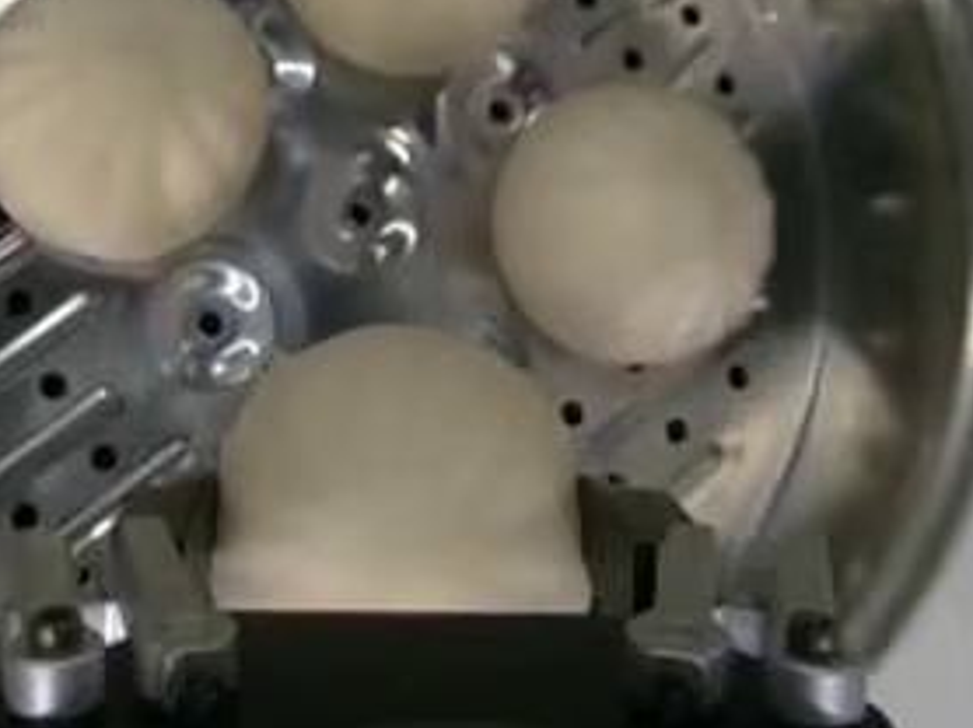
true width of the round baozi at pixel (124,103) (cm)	7.1
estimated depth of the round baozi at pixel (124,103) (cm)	26.2
